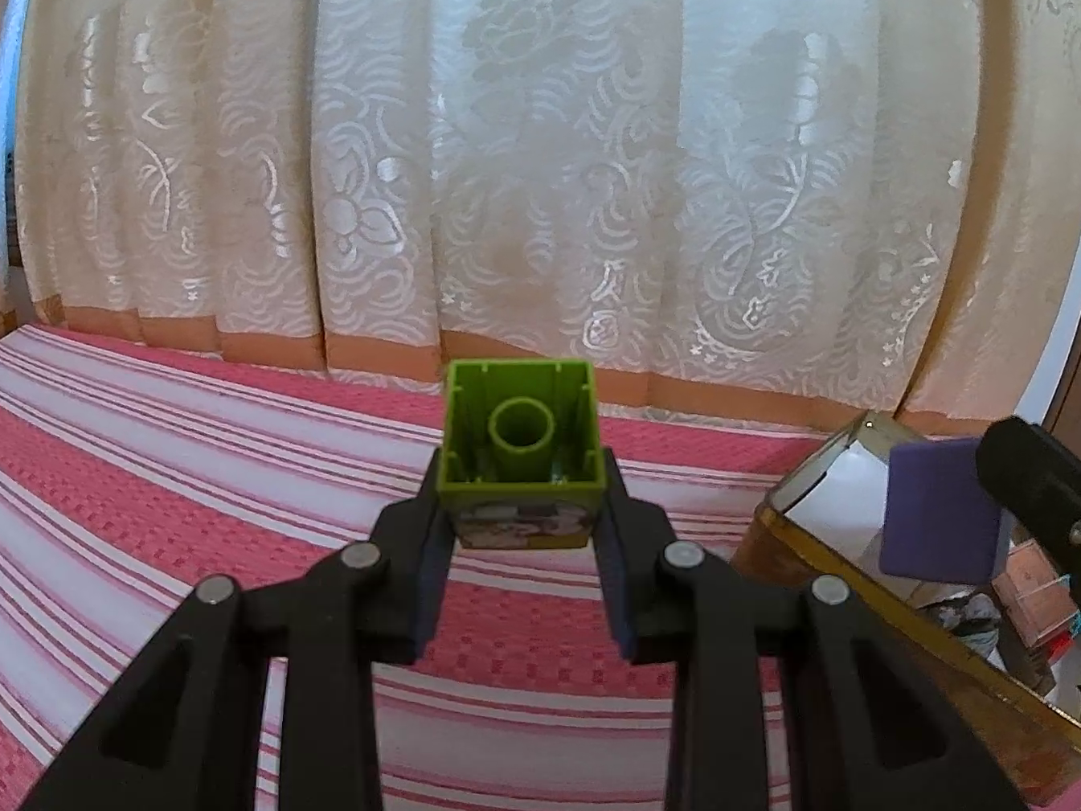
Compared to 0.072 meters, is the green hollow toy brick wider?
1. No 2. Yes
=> 1
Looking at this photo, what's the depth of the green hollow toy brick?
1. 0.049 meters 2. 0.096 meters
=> 2
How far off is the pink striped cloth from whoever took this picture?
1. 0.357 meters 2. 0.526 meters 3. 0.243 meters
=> 3
